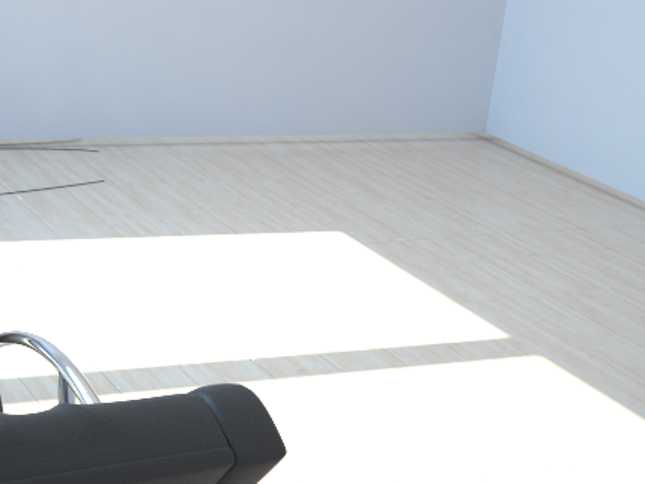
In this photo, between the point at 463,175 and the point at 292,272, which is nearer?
the point at 292,272

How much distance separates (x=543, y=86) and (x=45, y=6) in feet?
9.28

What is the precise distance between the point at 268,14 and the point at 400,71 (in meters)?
0.94

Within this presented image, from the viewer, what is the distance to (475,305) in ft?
17.0

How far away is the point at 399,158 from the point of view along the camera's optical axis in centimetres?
727

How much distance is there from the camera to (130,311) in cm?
468

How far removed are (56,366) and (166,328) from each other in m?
1.96

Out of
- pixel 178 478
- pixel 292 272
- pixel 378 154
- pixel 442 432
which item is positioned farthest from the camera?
pixel 378 154

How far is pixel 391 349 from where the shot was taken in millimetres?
4647

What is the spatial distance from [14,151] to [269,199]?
1272 millimetres

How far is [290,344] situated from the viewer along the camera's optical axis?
458 cm

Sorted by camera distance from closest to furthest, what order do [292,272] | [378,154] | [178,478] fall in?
[178,478] < [292,272] < [378,154]

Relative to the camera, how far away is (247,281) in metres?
5.11

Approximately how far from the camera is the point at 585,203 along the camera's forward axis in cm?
685

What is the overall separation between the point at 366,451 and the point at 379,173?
3175 mm

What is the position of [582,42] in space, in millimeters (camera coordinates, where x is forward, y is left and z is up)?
(7210, -1427, 1092)

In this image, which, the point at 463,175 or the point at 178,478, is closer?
the point at 178,478

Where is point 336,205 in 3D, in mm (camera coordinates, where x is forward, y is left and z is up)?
(6251, -65, 173)

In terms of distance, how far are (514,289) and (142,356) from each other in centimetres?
175

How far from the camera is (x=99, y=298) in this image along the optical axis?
4.77m

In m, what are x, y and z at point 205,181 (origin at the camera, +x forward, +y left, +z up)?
(6.36, 0.55, 0.29)

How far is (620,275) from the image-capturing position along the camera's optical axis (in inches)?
227

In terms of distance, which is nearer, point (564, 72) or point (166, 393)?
point (166, 393)
